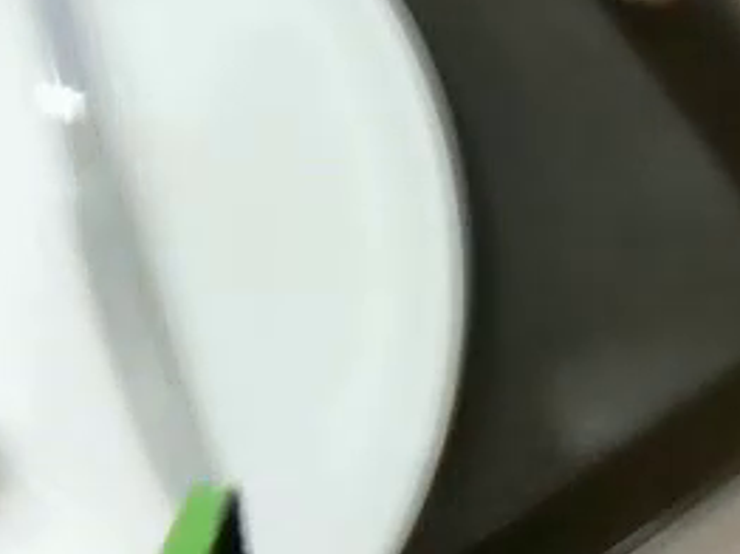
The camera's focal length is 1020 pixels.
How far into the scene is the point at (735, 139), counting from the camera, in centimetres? 22.9
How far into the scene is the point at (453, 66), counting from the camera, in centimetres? 24.5
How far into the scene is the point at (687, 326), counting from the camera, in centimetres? 23.5
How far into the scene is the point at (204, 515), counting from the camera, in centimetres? 13.0
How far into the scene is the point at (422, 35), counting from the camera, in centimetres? 24.7
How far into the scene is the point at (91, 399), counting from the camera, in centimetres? 25.1
